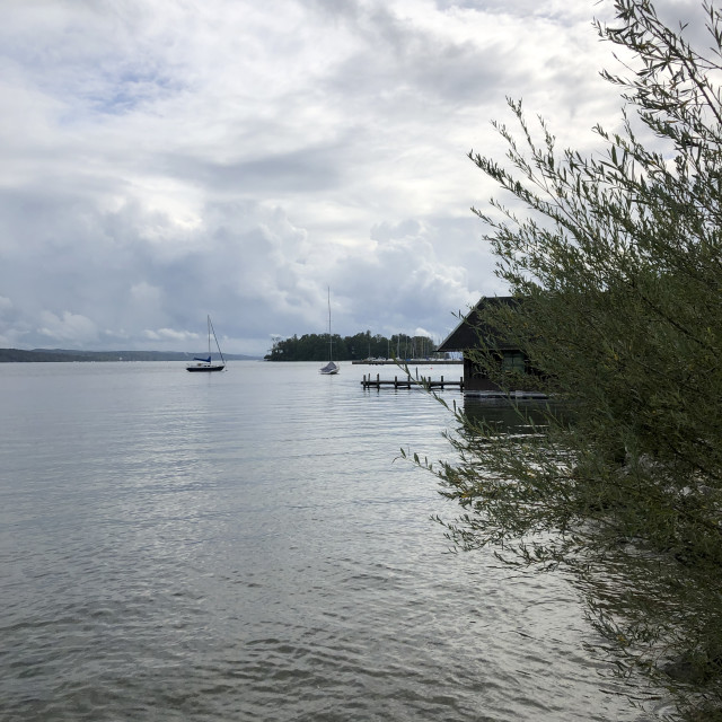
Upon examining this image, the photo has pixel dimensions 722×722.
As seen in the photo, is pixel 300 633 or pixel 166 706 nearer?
pixel 166 706

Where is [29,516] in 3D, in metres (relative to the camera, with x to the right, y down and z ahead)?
(-7.26, 3.40, 14.94)

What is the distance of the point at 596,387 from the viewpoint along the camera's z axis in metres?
4.77

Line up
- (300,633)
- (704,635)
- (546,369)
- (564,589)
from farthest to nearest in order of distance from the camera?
(564,589) > (300,633) > (546,369) > (704,635)

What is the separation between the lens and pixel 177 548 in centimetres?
1211

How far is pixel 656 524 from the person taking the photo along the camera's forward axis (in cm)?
433

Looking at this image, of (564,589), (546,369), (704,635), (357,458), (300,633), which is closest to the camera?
(704,635)

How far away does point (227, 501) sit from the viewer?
1634 centimetres

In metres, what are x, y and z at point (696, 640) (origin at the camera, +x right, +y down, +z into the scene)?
(2.38, 1.98, 4.84)

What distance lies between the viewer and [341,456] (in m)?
24.0

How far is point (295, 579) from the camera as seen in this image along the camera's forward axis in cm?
1032

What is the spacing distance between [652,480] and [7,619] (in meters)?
7.98

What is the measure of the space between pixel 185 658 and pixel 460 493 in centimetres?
414

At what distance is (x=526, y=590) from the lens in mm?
9766

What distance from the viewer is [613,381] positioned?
5.08 m

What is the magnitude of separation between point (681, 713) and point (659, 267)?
11.6ft

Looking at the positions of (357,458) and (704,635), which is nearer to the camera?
(704,635)

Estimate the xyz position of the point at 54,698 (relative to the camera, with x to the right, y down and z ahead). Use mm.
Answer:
(-2998, 3307, 6668)

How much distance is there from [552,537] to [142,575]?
23.1 ft

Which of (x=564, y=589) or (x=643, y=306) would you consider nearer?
(x=643, y=306)

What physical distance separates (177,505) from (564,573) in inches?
357

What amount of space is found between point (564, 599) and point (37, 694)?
6.57m

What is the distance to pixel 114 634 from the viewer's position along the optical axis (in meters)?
8.23
